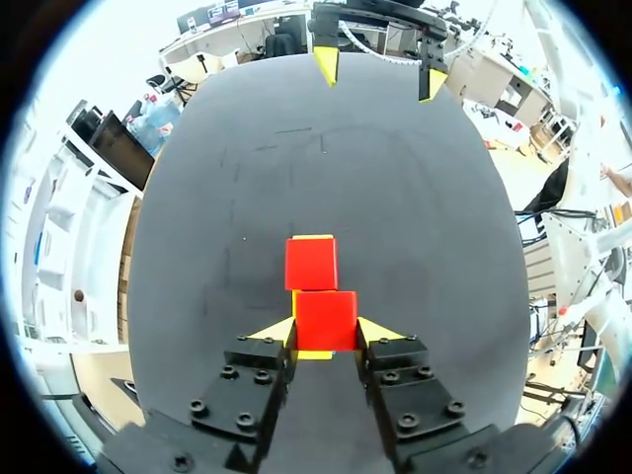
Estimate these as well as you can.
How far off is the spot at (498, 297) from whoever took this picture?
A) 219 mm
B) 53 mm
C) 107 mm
A)
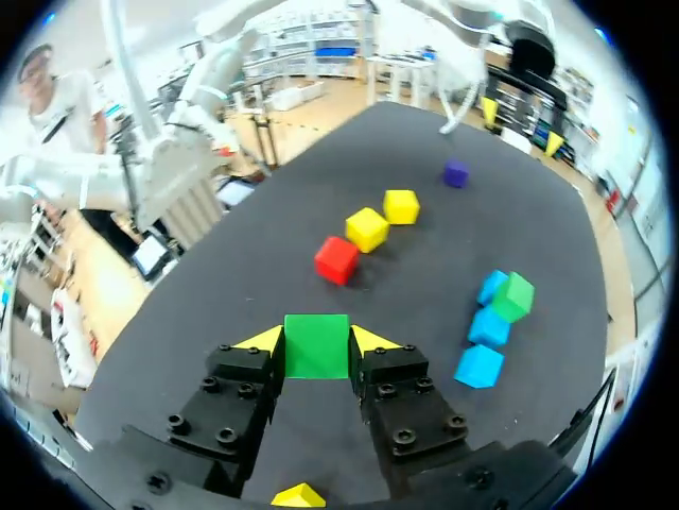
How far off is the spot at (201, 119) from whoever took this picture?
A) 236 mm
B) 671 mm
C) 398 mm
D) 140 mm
C)
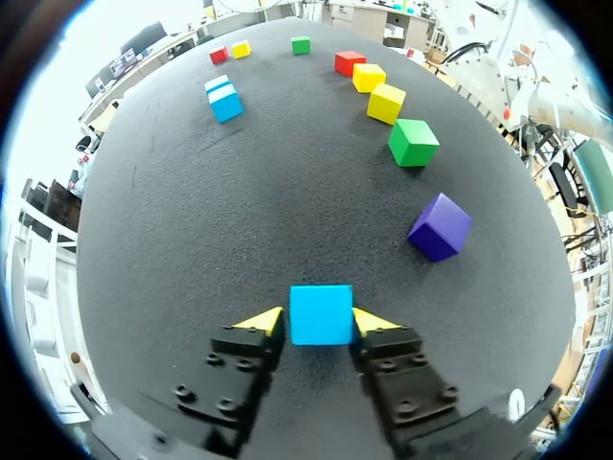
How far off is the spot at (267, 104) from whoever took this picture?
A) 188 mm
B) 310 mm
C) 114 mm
A)
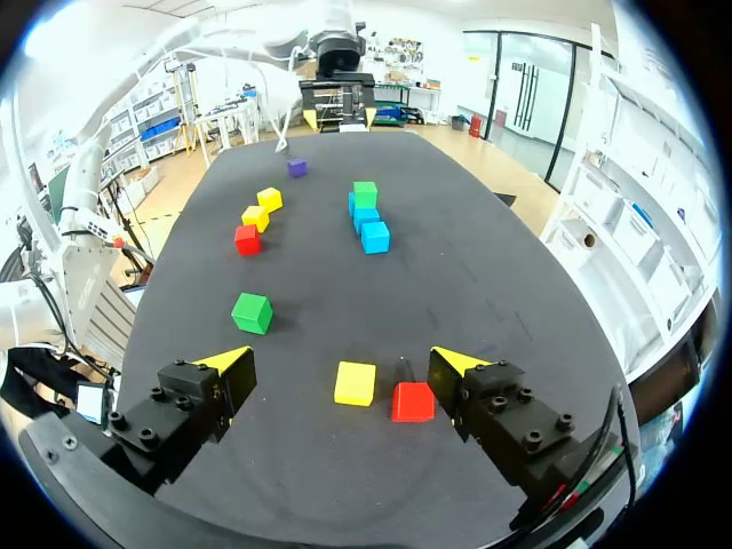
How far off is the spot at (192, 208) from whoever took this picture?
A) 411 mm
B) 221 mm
A)
